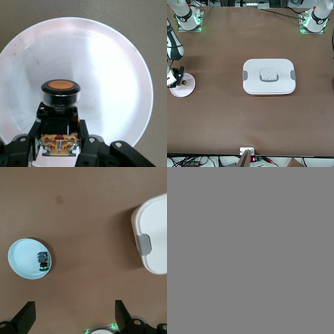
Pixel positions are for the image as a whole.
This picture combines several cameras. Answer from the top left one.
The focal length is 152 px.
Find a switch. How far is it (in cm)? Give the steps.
Location: (60, 96)
Edge pixels: (56, 155), (59, 79)
Span in pixels = √((59 − 56)² + (155 − 79)²) = 76 px
Real span ≈ 7.1 cm
Distance from the camera = focal length × real span / span in pixels = 152 × 7.1 / 76 = 14.2 cm
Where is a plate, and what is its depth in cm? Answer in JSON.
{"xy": [109, 69], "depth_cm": 17.3}
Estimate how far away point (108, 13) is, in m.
0.166
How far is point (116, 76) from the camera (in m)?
0.175
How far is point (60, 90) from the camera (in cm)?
13.4
